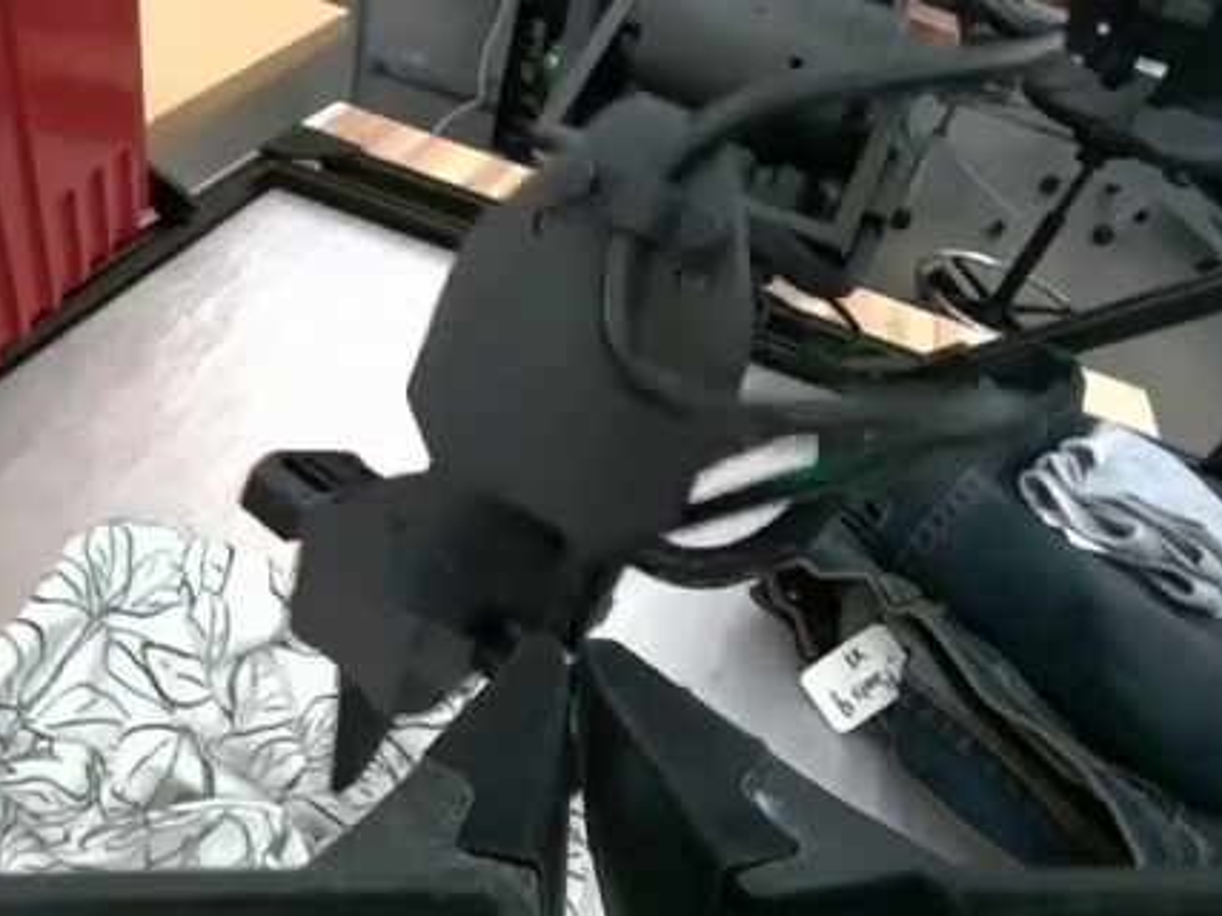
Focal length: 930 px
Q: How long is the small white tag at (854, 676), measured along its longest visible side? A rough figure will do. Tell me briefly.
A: It measures roughly 5cm.
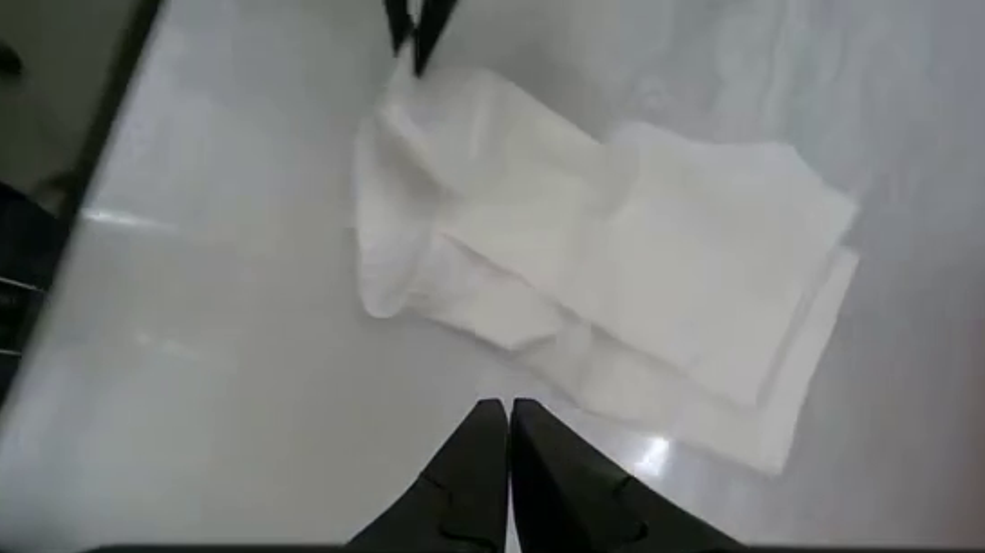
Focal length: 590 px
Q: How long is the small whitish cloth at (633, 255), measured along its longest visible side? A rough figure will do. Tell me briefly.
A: It measures roughly 28cm.
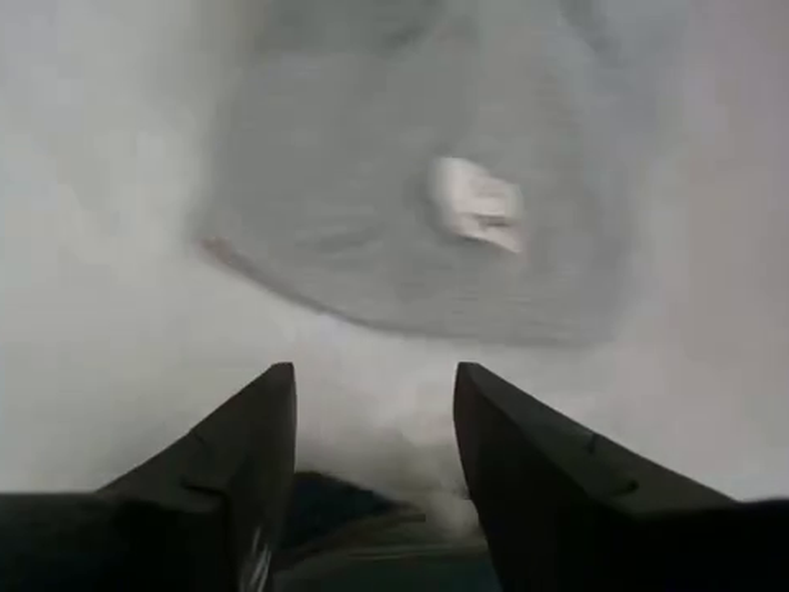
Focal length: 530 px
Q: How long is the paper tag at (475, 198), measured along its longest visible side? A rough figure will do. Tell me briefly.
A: It measures roughly 5cm.
